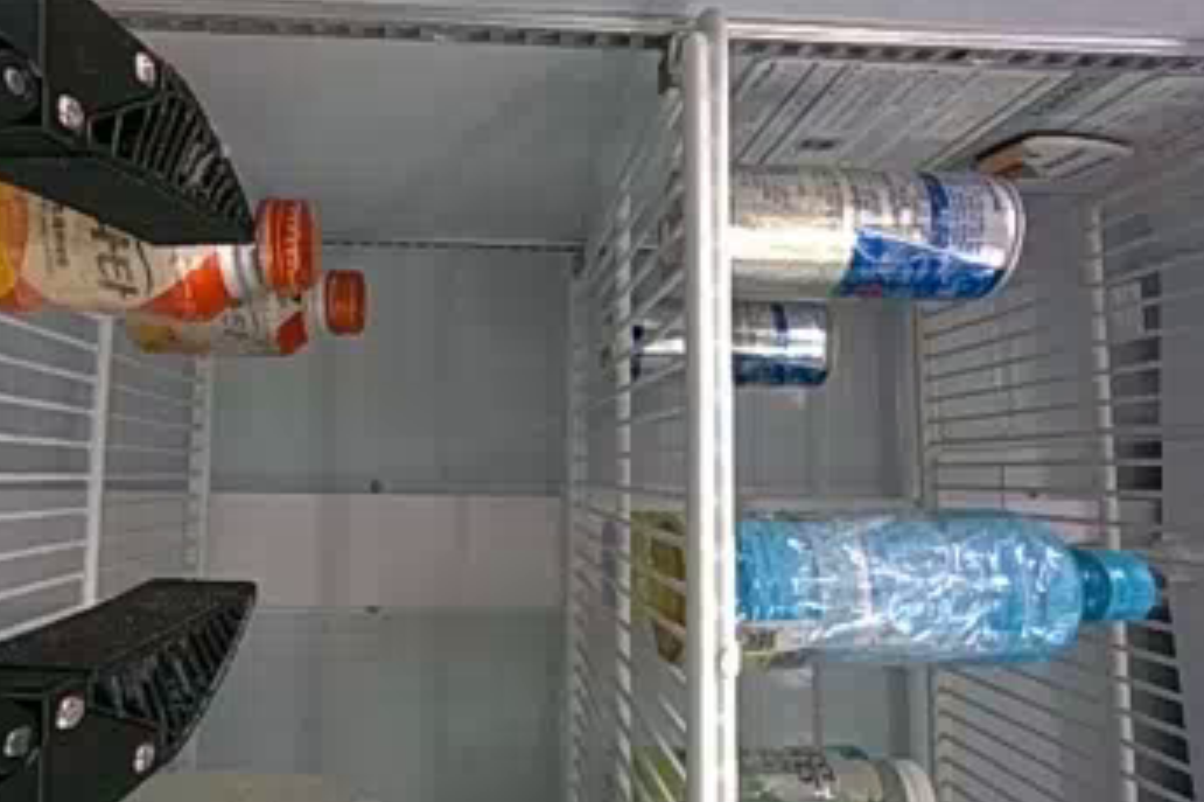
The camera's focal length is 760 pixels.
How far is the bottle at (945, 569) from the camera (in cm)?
30.0
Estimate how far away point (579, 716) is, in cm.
54.9
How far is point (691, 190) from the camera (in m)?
0.255
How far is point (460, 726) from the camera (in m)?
0.575
